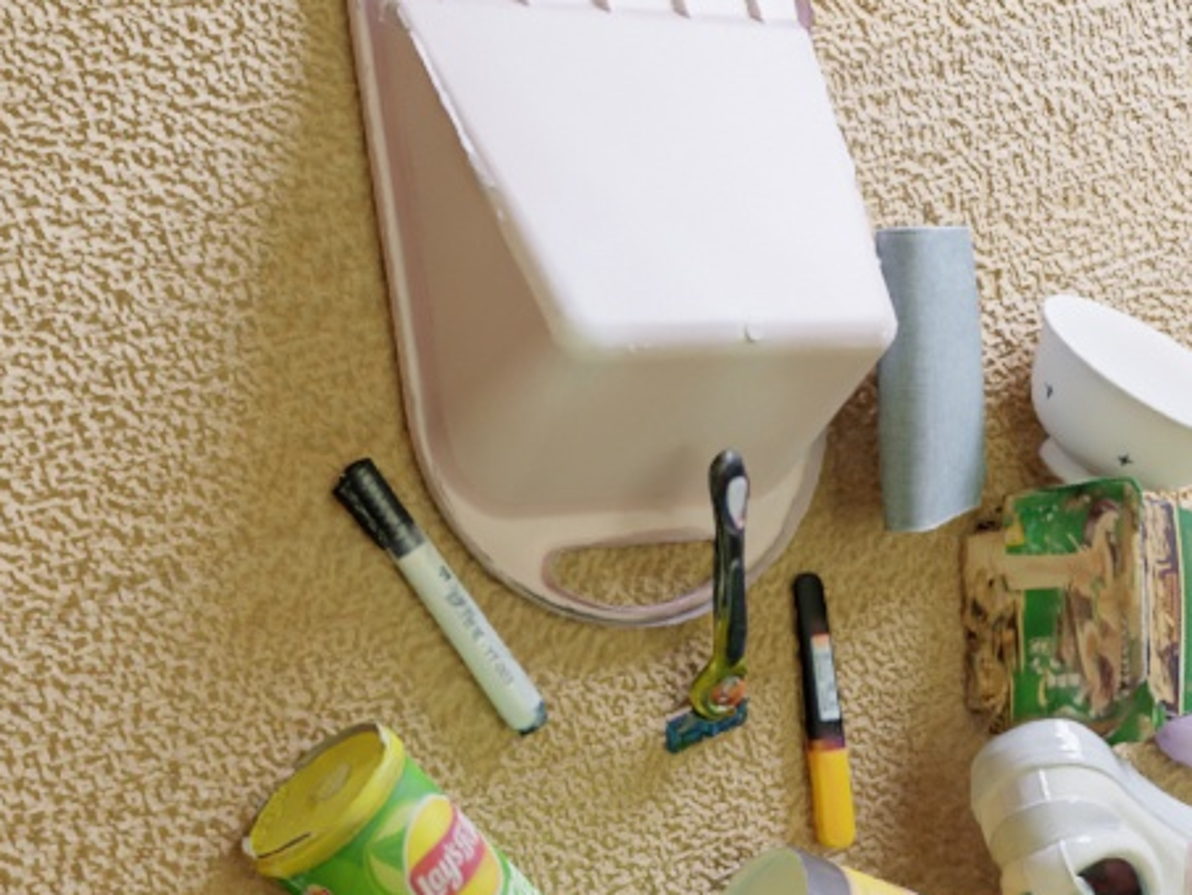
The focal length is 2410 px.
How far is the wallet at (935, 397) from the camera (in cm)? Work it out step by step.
Edge pixels: (928, 225), (932, 529)
Real span parallel to the image plane ≈ 13.5 cm
Span in pixels = √((932 − 928)² + (529 − 225)²) = 304 px
Depth = focal length × real span / span in pixels = 2410 × 13.5 / 304 = 107.0 cm
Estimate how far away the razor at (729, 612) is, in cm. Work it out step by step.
Edge pixels: (735, 450), (685, 750)
Real span parallel to the image plane ≈ 12.6 cm
Span in pixels = √((735 − 685)² + (750 − 450)²) = 304 px
Depth = focal length × real span / span in pixels = 2410 × 12.6 / 304 = 99.9 cm
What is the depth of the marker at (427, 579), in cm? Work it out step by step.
Edge pixels: (346, 469), (539, 728)
Real span parallel to the image plane ≈ 12.9 cm
Span in pixels = √((539 − 346)² + (728 − 469)²) = 323 px
Depth = focal length × real span / span in pixels = 2410 × 12.9 / 323 = 96.3 cm
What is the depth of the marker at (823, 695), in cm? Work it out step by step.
Edge pixels: (808, 572), (837, 850)
Real span parallel to the image plane ≈ 12.5 cm
Span in pixels = √((837 − 808)² + (850 − 572)²) = 280 px
Depth = focal length × real span / span in pixels = 2410 × 12.5 / 280 = 107.6 cm
